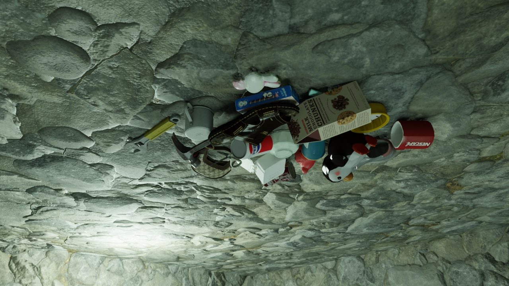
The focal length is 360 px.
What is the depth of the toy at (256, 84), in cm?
90.4
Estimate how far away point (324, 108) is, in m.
0.927
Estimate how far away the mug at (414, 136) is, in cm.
114.1
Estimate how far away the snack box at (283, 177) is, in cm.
136.1
